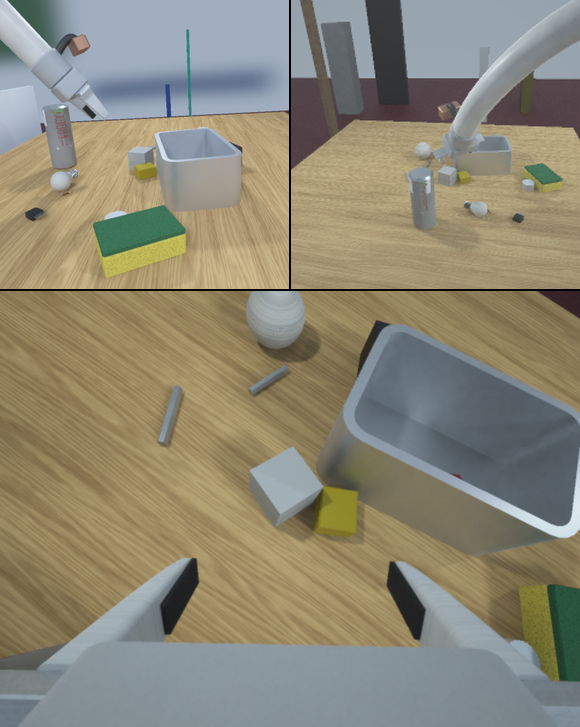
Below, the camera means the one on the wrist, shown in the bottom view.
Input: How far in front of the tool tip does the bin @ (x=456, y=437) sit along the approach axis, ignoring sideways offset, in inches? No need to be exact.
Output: The fingertips would draw level with the bin @ (x=456, y=437) after a forward move of 8 inches.
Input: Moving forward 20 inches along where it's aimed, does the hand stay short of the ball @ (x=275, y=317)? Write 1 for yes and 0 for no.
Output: 0
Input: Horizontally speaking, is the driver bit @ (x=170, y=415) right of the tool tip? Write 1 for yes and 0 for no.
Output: 0
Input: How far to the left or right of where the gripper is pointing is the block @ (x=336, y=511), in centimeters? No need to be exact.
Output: Taken left-right from the claw, the block @ (x=336, y=511) is located 3 centimeters right.
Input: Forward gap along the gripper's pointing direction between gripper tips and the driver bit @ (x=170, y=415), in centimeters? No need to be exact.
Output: The forward offset of the driver bit @ (x=170, y=415) from the gripper's fingertips along the approach axis is 16 centimeters.
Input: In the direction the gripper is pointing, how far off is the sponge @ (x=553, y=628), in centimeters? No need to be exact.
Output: The approach depth from the fingertips to the sponge @ (x=553, y=628) is about 8 centimeters.
